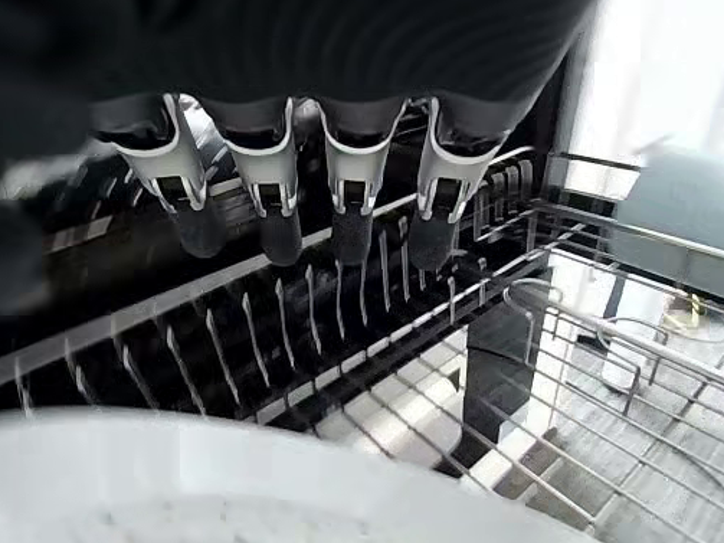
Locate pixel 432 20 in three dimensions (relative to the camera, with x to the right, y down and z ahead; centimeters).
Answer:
(0.8, -2.8, 5.3)

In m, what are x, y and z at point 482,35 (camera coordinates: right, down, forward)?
(0.014, -0.027, 0.055)

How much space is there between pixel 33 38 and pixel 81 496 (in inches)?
6.90

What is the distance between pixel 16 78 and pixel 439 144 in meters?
0.08

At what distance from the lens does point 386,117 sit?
0.317 ft

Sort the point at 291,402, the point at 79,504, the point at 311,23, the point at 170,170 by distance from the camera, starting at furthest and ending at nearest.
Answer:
1. the point at 291,402
2. the point at 79,504
3. the point at 170,170
4. the point at 311,23

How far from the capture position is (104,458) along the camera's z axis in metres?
0.17

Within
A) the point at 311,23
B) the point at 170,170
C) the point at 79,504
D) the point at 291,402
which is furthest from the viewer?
the point at 291,402

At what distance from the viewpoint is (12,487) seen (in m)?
0.15

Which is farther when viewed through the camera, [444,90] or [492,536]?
[492,536]

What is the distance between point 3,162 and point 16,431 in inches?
5.54

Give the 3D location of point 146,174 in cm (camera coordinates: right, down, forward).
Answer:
(-5.6, -2.5, 11.7)

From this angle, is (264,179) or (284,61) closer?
(284,61)

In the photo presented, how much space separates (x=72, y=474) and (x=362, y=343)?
20.4 cm

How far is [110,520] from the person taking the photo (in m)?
0.17

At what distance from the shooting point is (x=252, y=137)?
0.11 meters

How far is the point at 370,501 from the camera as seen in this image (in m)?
0.19

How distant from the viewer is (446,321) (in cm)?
39.1

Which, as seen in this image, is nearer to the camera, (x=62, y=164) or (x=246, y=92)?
(x=246, y=92)

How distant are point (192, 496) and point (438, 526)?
10.2 cm

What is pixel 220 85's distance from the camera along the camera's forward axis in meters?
0.06

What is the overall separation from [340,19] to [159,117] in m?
0.06

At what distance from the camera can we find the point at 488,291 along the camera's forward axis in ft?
1.36
